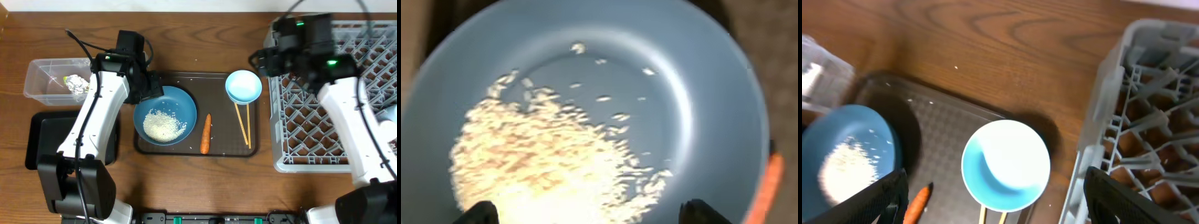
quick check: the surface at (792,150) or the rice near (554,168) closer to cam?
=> the rice near (554,168)
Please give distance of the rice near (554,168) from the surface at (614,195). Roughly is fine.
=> 2 inches
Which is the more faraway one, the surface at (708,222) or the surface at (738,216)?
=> the surface at (738,216)
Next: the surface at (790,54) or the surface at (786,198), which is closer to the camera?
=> the surface at (790,54)
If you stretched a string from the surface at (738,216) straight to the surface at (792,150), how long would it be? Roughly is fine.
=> 3 inches
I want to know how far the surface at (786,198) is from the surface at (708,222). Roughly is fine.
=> 10 inches
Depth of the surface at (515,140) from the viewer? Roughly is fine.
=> 9 inches
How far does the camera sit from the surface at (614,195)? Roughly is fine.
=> 10 inches
